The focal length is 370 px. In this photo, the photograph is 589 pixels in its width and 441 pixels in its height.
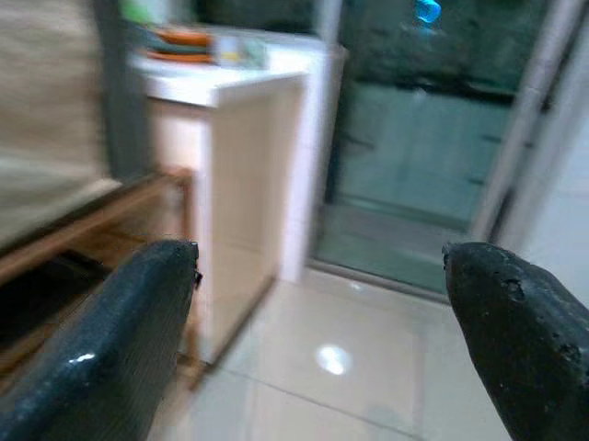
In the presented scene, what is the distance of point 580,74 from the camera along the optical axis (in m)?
0.934

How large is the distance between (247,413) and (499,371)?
3.222 ft

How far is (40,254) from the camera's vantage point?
0.422m

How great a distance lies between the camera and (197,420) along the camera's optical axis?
2.928 feet

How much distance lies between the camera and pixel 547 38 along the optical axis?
954 mm

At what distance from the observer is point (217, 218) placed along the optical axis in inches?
30.07

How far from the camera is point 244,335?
114.6 centimetres

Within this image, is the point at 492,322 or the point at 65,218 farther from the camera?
the point at 65,218

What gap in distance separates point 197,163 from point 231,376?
61.9 centimetres

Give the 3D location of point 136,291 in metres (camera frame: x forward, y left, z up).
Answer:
(0.068, 0.028, -0.014)

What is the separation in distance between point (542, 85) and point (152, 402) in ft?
3.971

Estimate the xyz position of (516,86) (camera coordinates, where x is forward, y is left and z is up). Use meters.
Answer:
(1.027, -0.618, 0.358)

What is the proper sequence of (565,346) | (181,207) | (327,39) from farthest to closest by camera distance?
(327,39) > (181,207) > (565,346)

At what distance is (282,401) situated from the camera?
0.975 m

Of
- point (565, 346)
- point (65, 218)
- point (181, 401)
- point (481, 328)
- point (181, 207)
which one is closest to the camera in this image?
point (565, 346)

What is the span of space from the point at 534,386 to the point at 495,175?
1.209 m

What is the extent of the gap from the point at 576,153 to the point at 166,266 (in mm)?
1143

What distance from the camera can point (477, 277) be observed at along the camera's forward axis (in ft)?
0.273

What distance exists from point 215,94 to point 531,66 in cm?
85.7

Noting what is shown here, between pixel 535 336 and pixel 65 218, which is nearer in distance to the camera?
pixel 535 336

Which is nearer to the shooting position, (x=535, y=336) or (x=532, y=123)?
(x=535, y=336)

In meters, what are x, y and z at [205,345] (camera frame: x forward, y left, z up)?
(0.888, 0.206, -0.308)

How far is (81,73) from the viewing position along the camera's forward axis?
1.390 ft
